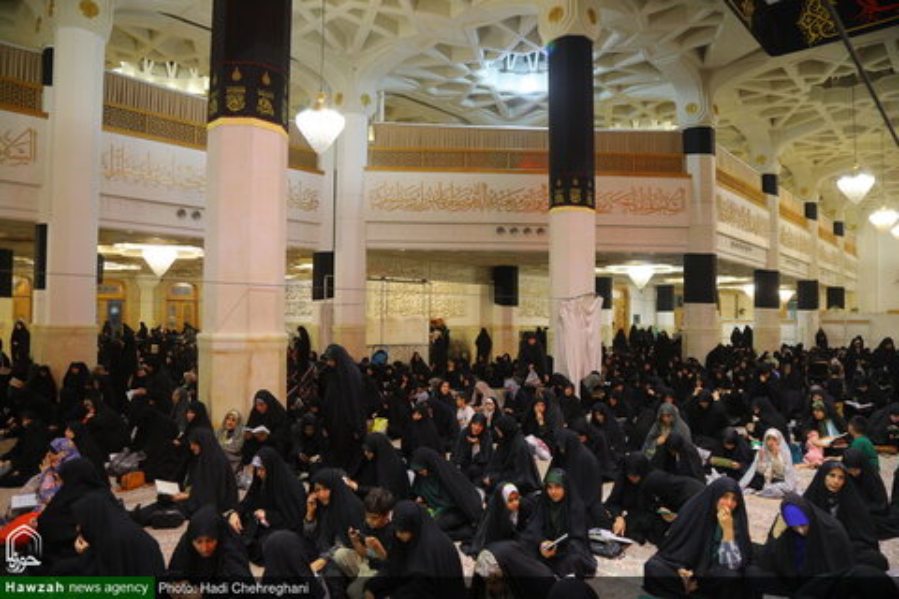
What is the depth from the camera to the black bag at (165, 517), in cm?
361.5
